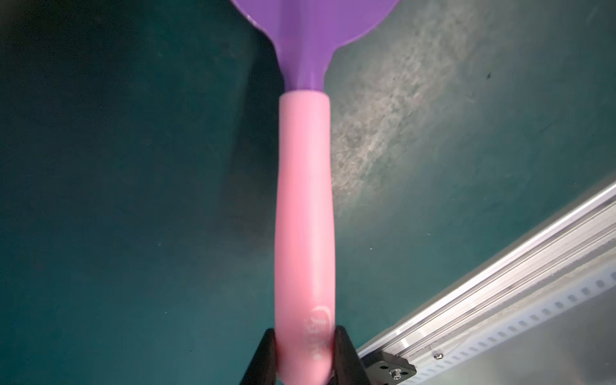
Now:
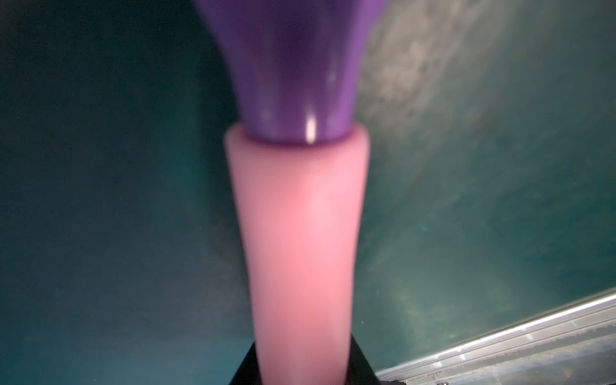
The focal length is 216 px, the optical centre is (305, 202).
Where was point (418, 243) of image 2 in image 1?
[405, 172]
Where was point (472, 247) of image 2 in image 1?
[435, 178]
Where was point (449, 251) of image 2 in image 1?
[423, 180]
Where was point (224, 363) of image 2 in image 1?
[262, 311]
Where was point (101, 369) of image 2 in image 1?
[169, 307]
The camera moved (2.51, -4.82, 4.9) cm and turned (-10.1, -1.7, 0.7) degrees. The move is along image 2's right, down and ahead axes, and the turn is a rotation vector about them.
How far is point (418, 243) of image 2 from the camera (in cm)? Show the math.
In image 1: (405, 172)
Lens distortion: small
Corrected for the turn = (405, 172) rotated by (10.1, 1.7, -0.7) degrees = (417, 130)
Disparity in y = 130 - 243 = -113 px
Pixels from centre = 130 - 202 = -72 px
Depth = (focal length × move down - pixels from centre × move ahead) / disparity = (216 × (-4.82) - (-72) × 4.9) / (-113) = (-1041.12 - (-352.8)) / (-113) = -688.32 / (-113) = 6.1 cm
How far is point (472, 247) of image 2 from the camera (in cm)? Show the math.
In image 1: (435, 178)
Lens distortion: small
Corrected for the turn = (435, 178) rotated by (10.1, 1.7, -0.7) degrees = (448, 136)
Disparity in y = 136 - 247 = -111 px
Pixels from centre = 136 - 202 = -66 px
Depth = (focal length × move down - pixels from centre × move ahead) / disparity = (216 × (-4.82) - (-66) × 4.9) / (-111) = (-1041.12 - (-323.4)) / (-111) = -717.72 / (-111) = 6.5 cm
